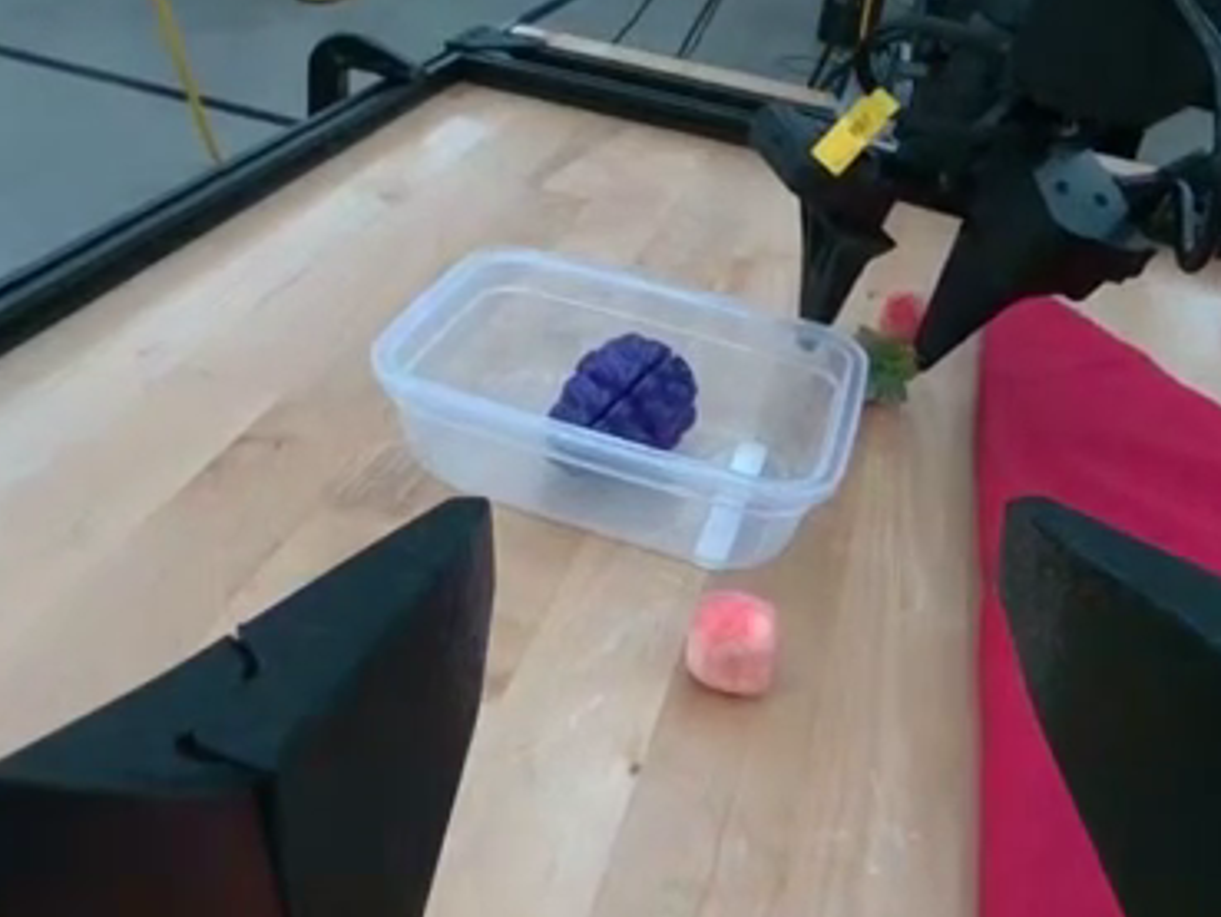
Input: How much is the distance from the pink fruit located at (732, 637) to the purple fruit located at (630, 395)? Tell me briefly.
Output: Roughly 10.7 cm in a straight line.
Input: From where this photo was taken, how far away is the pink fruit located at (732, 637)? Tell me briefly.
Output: About 32.6 cm.
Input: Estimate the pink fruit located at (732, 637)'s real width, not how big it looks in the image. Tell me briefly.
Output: About 2.6 cm.
